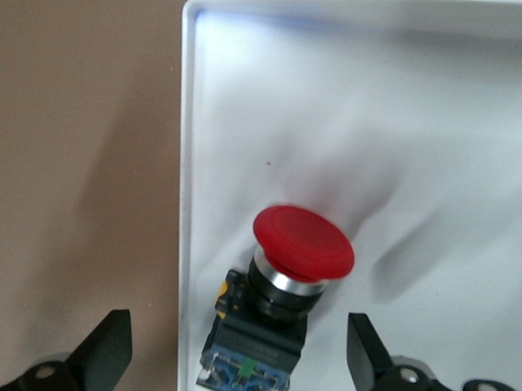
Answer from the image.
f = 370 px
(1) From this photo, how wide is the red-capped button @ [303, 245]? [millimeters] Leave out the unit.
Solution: 46
